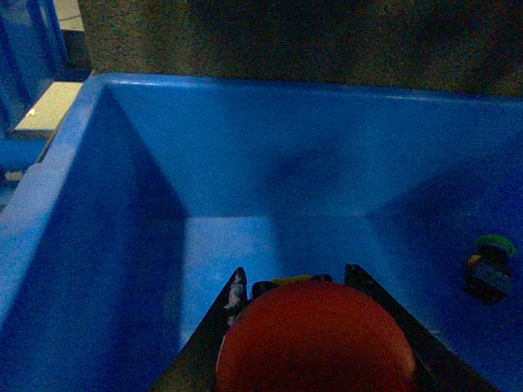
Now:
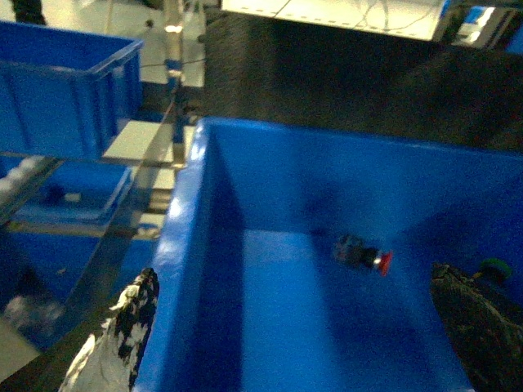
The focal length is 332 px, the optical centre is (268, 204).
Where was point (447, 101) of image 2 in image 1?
[441, 30]
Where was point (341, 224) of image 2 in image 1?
[310, 203]
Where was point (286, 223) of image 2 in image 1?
[240, 206]
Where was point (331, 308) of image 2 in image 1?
hidden
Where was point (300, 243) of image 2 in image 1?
[260, 231]
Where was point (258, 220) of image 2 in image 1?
[204, 205]
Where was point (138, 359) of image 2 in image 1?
on the gripper
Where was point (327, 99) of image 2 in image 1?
[273, 35]
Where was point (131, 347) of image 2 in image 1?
on the gripper
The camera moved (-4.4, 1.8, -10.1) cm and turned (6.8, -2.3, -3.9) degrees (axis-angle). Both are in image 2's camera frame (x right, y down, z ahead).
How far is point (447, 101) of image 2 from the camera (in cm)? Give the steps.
In image 1: (441, 30)
Lens distortion: small
Corrected for the turn = (441, 30) rotated by (-6.8, 2.3, 3.9) degrees = (459, 86)
Parallax in y = 86 - 101 = -15 px
Pixels from centre = 86 - 204 = -118 px
Depth = (focal length * move down - pixels from centre * move ahead) / parallax = (332 * 1.8 - (-118) * (-10.1)) / (-15) = (597.6 - 1191.8) / (-15) = -594.2 / (-15) = 39.6 cm
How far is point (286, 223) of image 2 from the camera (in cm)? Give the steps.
In image 1: (240, 206)
Lens distortion: small
Corrected for the turn = (240, 206) rotated by (-6.8, 2.3, 3.9) degrees = (252, 244)
Parallax in x = 252 - 286 = -34 px
Pixels from centre = 252 - 268 = -16 px
Depth = (focal length * move right - pixels from centre * move ahead) / parallax = (332 * (-4.4) - (-16) * (-10.1)) / (-34) = (-1460.8 - 161.6) / (-34) = -1622.4 / (-34) = 47.7 cm
